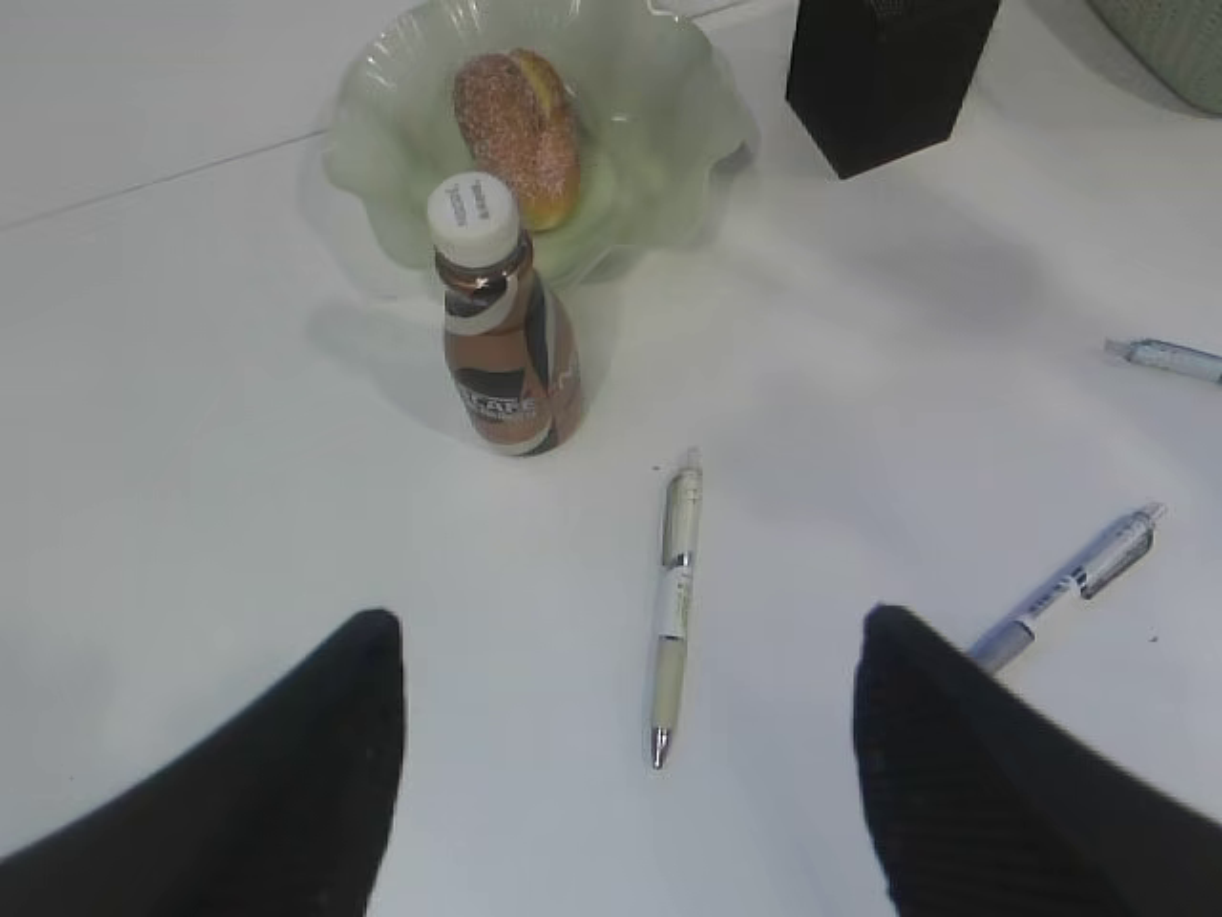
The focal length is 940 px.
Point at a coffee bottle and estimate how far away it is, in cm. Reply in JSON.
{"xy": [510, 348], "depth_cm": 38.3}
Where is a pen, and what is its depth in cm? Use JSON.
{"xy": [680, 524], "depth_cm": 44.0}
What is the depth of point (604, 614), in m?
0.431
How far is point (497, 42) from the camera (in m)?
0.552
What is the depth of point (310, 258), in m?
0.528
